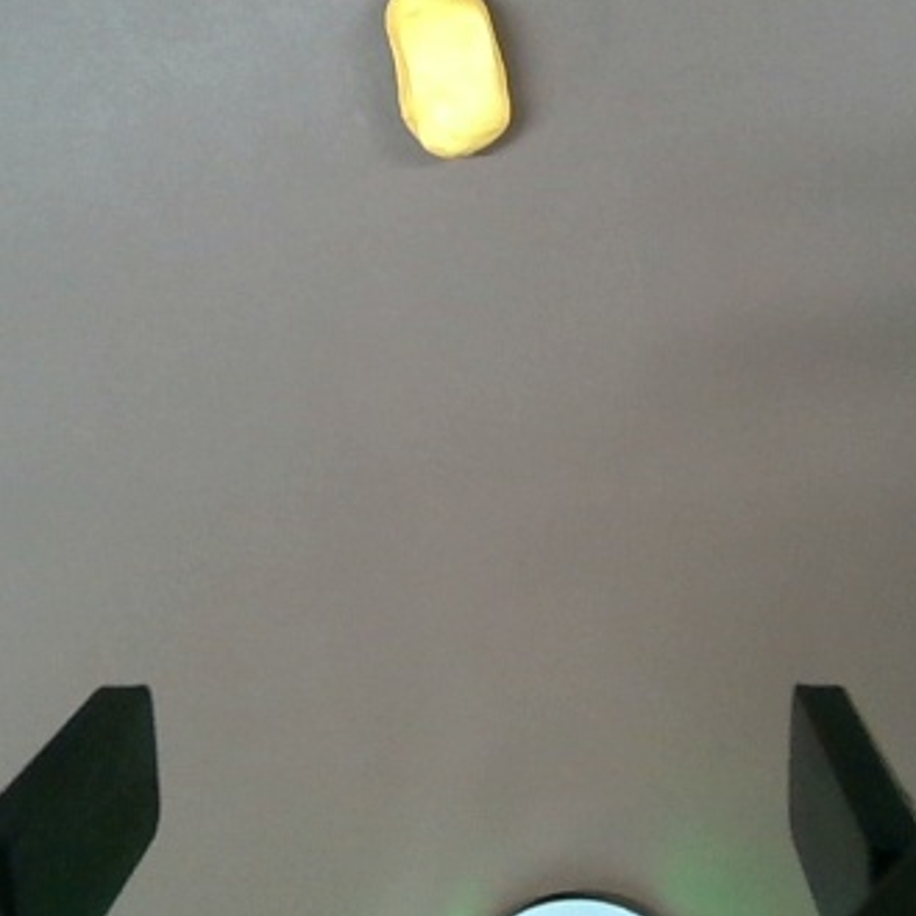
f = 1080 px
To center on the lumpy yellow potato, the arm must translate left.
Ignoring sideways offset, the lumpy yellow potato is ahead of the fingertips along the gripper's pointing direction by 37.2 centimeters.
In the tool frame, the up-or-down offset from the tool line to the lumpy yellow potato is 18.9 centimeters up.
